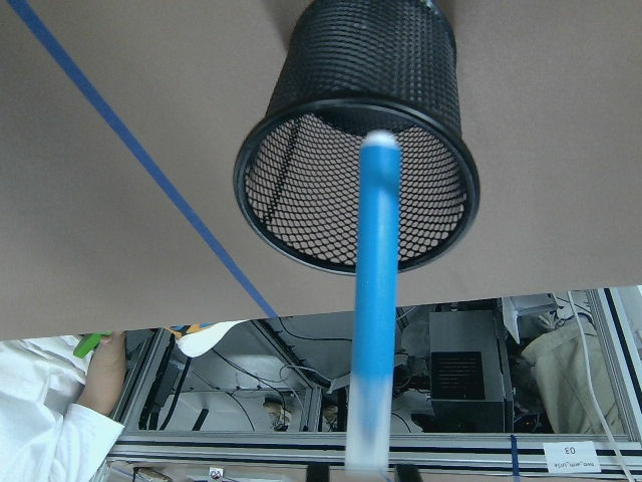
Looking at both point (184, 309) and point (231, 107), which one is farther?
point (184, 309)

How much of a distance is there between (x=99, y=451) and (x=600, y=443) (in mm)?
972

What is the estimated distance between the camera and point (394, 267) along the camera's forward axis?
0.144 metres

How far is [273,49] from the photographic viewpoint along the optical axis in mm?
233

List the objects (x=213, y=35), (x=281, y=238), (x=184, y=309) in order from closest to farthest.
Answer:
(x=281, y=238), (x=213, y=35), (x=184, y=309)

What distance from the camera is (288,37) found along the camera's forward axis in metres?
0.227

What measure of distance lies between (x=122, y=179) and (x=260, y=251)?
11.2cm

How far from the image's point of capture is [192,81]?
254mm

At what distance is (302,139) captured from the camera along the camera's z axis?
233 mm

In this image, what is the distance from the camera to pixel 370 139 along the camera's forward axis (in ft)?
0.499

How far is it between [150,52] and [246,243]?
0.516 ft

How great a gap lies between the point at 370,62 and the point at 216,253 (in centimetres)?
24.7

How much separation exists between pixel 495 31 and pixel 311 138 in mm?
99

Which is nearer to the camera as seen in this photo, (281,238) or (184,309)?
(281,238)

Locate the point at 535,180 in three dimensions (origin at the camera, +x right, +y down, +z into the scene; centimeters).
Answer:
(12.8, -3.5, 27.7)

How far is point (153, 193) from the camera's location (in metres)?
0.328

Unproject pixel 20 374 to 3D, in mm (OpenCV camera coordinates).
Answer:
(-609, 273, 933)

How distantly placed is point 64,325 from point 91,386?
0.576m

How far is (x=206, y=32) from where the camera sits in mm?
231

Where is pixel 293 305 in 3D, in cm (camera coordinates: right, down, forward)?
(-2.5, 6.0, 42.0)

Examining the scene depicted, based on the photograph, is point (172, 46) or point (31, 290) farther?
point (31, 290)

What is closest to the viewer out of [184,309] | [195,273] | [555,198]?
[555,198]

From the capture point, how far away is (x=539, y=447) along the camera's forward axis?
0.755 m
